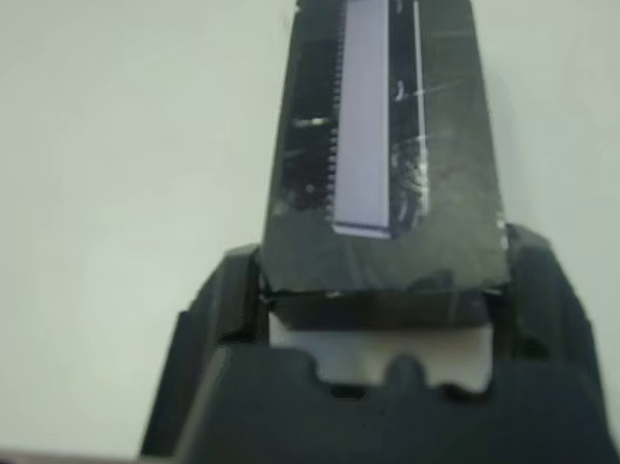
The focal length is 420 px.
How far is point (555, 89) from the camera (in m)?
0.159
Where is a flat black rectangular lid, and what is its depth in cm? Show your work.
Position in the image: (382, 206)
Edges: (278, 142), (490, 125)
Size in the image = sqrt((490 - 278)^2 + (142 - 125)^2) = 213 px
True size ≈ 5.2 cm
Depth = focal length * true size / size in the image = 420 * 5.2 / 213 = 10.3 cm
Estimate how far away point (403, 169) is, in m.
0.098
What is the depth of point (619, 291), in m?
0.120
